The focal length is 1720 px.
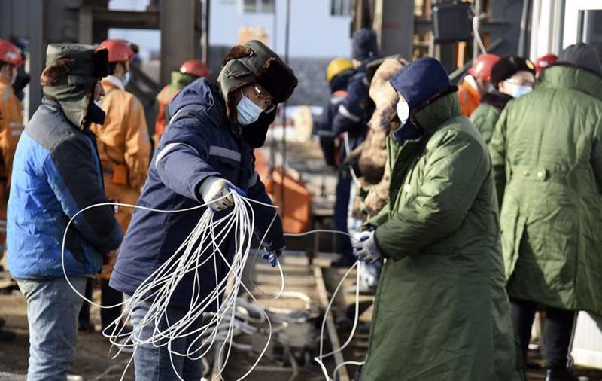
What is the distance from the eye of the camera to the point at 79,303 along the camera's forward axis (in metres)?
7.51

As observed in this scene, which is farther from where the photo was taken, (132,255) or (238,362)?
(238,362)

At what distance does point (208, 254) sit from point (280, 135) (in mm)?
38229

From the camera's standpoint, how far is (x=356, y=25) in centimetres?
3549

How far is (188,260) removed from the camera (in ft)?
21.0

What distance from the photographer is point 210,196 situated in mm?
5373

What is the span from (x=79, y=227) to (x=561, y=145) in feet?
9.11

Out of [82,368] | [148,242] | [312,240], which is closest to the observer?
[148,242]

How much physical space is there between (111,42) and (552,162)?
3.78m

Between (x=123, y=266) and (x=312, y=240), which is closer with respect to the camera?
(x=123, y=266)

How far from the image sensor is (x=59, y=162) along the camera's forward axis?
7.21 m

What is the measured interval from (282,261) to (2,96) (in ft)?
16.1

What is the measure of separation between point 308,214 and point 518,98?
824cm

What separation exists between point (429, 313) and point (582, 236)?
208cm

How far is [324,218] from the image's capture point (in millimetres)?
18379

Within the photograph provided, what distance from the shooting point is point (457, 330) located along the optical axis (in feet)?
23.3

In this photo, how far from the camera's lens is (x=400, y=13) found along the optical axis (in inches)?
743

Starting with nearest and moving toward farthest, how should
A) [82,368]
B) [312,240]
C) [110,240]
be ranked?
1. [110,240]
2. [82,368]
3. [312,240]

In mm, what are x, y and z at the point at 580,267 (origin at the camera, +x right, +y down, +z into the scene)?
(1460, 403, 8980)

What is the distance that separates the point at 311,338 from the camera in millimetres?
11463

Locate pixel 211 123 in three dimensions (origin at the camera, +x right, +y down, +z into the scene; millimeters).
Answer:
(-330, -247, 6303)

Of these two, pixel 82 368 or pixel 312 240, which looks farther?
pixel 312 240

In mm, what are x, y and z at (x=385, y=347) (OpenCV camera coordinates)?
(359, 666, 7301)
